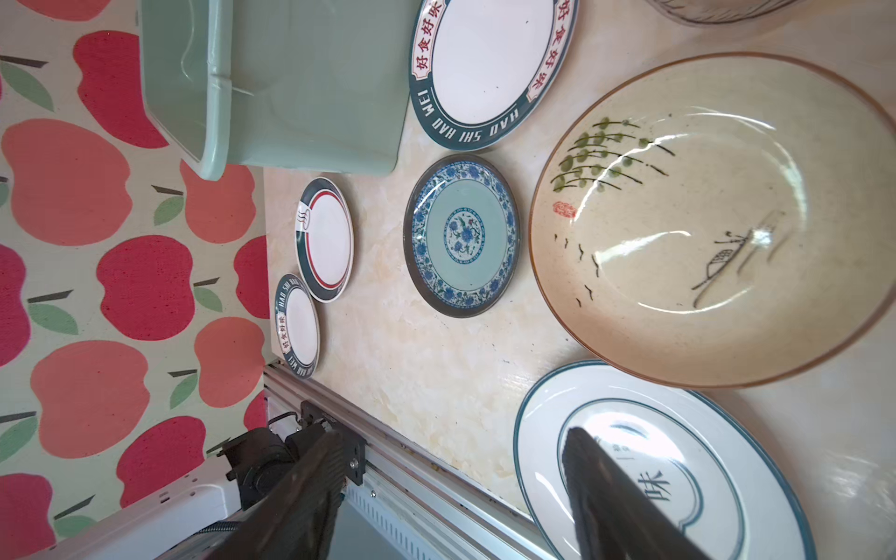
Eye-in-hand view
The gripper's vertical error to the cream bamboo plate located at (x=717, y=218), expressed in its own frame, is 2.7 cm up.
The z-distance from the camera to the cream bamboo plate located at (x=717, y=218) is 19.0 cm.
The cream bamboo plate located at (x=717, y=218) lies to the gripper's right.
